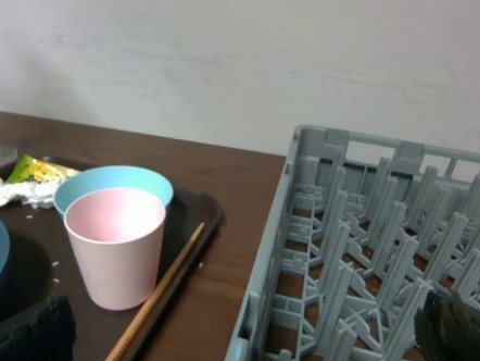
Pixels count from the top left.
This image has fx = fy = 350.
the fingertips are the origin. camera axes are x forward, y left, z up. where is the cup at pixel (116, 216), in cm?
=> (20.9, 10.6, 1.5)
